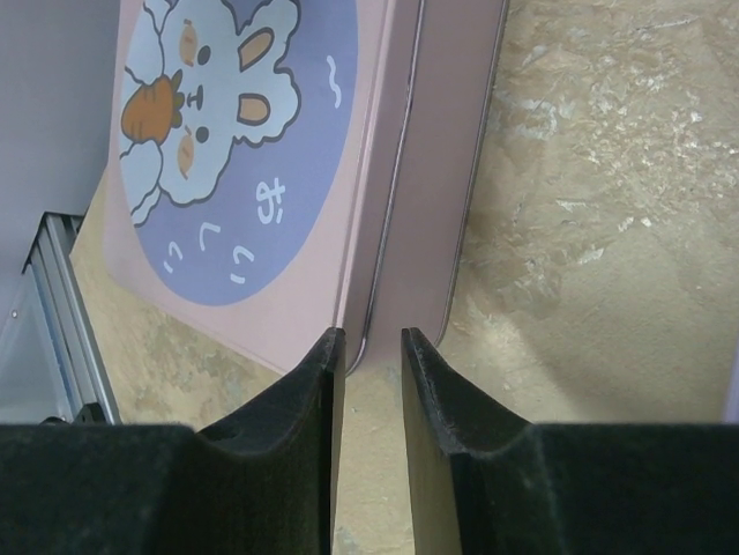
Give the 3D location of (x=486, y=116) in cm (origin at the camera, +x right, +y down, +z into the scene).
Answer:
(4.2, -5.8, 18.2)

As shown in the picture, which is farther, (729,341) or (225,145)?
(225,145)

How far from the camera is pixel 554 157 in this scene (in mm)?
169

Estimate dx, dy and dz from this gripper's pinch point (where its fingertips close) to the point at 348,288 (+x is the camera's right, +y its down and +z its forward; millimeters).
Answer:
(-8, -14, 2)

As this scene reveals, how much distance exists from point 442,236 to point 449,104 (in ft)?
0.144

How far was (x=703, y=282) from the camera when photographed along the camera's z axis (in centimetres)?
14.0

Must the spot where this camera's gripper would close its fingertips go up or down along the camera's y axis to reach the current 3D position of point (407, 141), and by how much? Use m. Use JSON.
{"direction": "up", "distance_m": 0.059}

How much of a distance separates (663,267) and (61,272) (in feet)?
1.628

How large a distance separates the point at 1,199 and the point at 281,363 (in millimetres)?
426

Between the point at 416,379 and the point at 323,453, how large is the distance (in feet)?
0.079

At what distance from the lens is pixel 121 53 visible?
0.824 ft

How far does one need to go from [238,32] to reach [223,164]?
49mm

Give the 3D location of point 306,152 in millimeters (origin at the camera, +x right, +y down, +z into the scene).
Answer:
(-20, -40, 162)

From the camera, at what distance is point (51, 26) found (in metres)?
0.359

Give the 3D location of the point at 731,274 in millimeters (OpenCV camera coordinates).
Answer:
(100, -1, 136)

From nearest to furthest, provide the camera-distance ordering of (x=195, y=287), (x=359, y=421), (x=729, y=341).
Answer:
(x=729, y=341) < (x=195, y=287) < (x=359, y=421)

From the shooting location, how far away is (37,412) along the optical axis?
0.510 meters

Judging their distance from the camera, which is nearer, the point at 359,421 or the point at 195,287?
the point at 195,287

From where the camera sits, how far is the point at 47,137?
0.427 metres

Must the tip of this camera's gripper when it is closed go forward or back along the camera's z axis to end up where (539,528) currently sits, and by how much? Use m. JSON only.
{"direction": "back", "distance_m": 0.112}

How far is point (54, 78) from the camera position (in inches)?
15.34

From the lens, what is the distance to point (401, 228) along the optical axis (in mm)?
159

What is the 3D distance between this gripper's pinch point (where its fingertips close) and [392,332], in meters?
0.019

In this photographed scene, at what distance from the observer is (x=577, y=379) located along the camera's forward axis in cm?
16.4

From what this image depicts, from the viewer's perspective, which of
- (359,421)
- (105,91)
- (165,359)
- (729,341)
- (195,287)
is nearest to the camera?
(729,341)

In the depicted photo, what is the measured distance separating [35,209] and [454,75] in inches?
18.55

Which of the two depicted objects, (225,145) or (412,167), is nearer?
(412,167)
